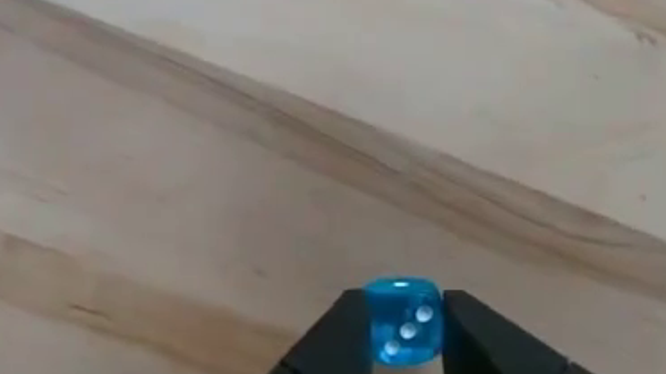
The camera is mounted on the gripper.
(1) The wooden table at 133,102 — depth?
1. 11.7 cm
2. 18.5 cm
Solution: 1
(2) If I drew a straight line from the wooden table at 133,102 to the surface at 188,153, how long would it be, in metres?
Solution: 0.015 m.
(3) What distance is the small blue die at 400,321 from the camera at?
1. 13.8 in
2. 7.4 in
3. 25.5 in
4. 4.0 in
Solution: 4
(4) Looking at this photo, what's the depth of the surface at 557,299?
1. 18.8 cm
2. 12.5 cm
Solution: 2
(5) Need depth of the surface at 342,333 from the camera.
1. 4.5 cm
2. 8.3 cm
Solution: 2
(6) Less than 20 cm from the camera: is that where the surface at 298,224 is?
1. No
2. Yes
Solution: 2
